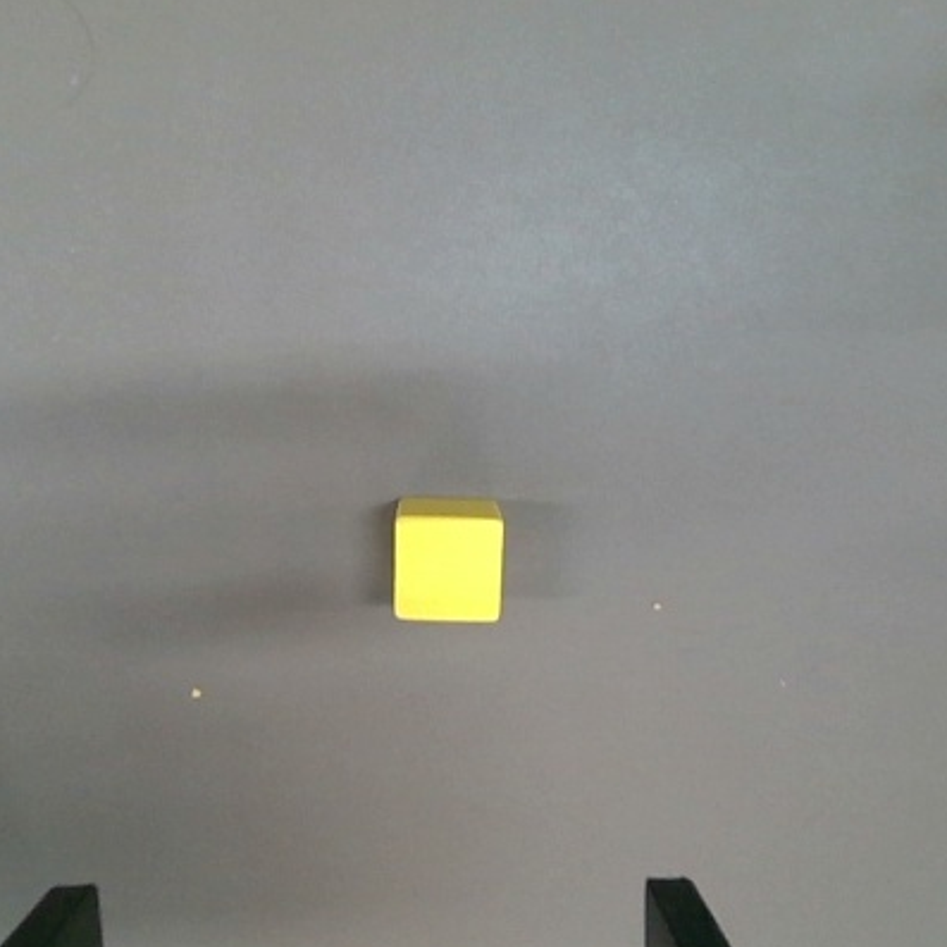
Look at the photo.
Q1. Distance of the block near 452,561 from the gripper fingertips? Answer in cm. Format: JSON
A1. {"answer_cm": 26.8}

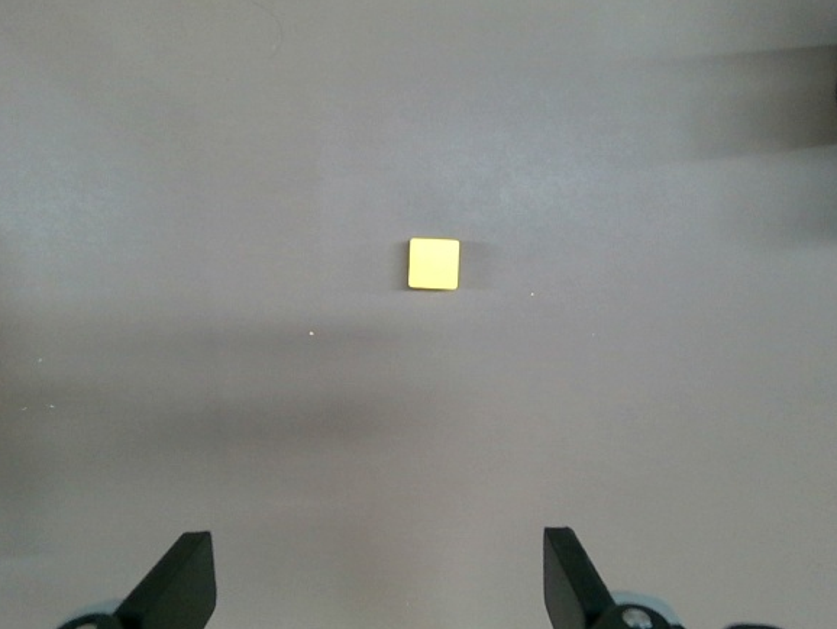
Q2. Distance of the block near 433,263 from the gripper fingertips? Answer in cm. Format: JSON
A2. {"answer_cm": 42.2}

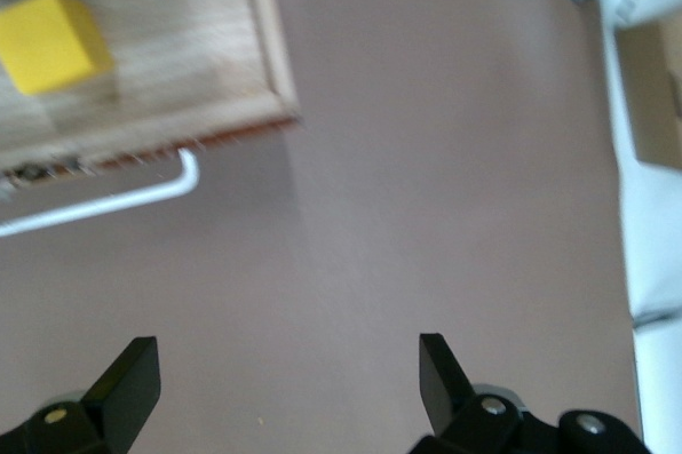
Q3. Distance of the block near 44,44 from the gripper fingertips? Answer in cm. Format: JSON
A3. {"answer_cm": 24.2}

